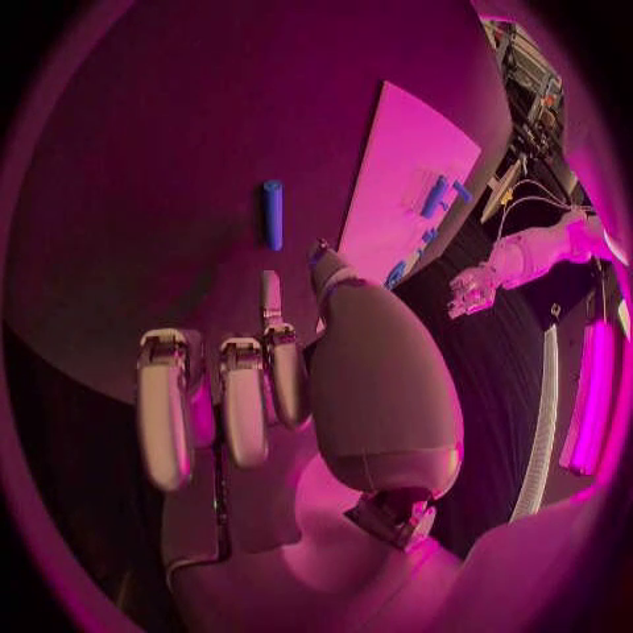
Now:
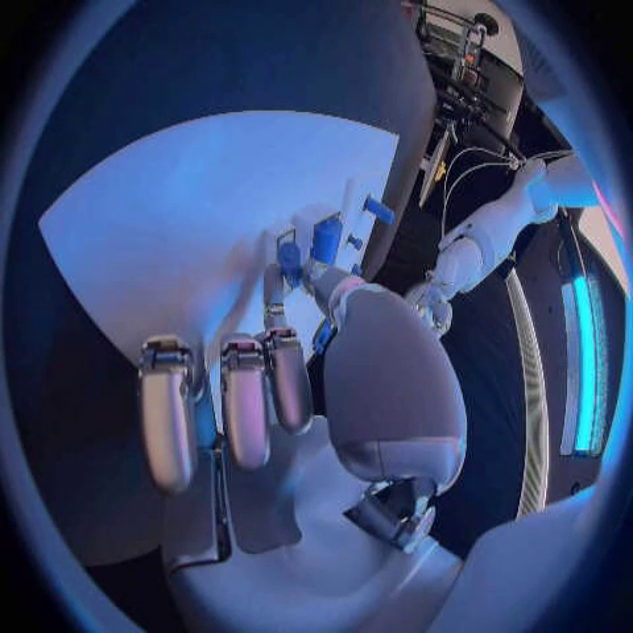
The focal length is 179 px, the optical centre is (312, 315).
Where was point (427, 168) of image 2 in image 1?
[495, 187]
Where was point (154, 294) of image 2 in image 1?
[382, 155]
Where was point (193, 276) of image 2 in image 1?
[393, 161]
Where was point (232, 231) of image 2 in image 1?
[410, 154]
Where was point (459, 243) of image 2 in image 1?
[508, 244]
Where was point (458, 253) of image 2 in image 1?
[506, 251]
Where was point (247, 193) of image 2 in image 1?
[420, 142]
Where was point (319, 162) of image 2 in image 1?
[443, 146]
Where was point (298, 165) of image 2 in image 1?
[436, 142]
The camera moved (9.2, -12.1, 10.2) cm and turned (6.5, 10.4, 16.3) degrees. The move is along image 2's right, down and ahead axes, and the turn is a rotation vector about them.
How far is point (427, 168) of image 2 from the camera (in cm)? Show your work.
Same point in image 1: (495, 187)
Lens distortion: too large to triangulate
Depth by eye ~ 112.9 cm
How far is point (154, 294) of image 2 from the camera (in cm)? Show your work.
Same point in image 1: (382, 155)
Lens distortion: too large to triangulate
Depth by eye ~ 7.5 cm
